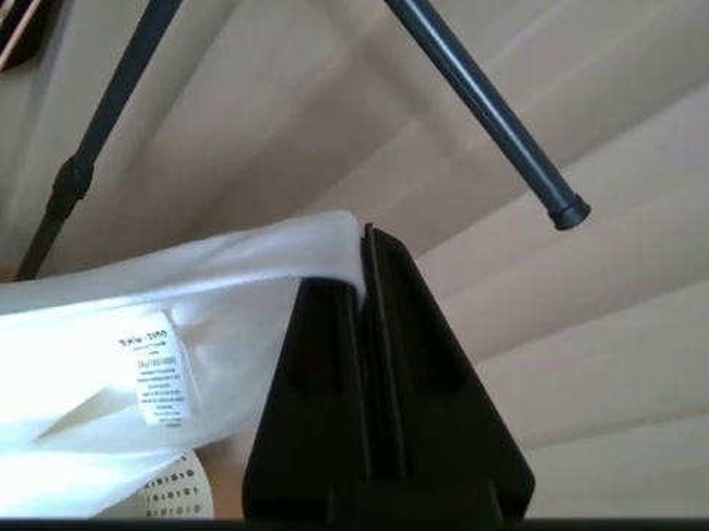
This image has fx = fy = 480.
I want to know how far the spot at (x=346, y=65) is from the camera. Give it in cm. 60 centimeters
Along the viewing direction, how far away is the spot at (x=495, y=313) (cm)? 69 centimeters
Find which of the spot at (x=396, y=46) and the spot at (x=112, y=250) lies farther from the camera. the spot at (x=112, y=250)
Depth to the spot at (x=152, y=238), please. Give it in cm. 93 centimeters
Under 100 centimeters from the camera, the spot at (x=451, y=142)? yep
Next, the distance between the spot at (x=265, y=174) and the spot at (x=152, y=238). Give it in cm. 32 centimeters
